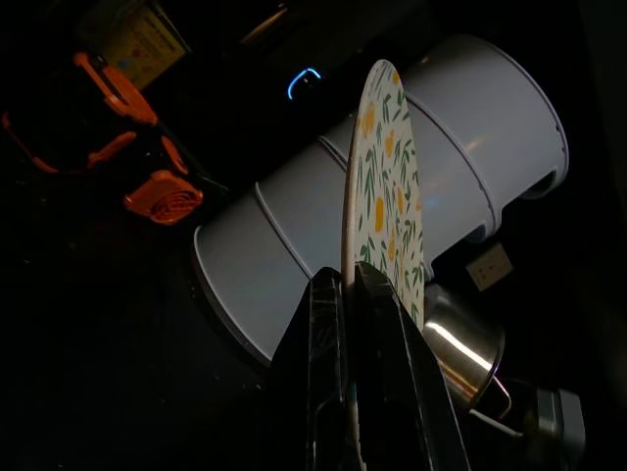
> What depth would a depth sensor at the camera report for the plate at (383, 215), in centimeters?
14.7 cm
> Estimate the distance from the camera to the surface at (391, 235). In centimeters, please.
15.8 cm
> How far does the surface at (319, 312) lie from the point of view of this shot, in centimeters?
8.1 cm
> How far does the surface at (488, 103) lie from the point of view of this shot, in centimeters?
41.4 cm
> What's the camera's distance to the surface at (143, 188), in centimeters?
37.6 cm
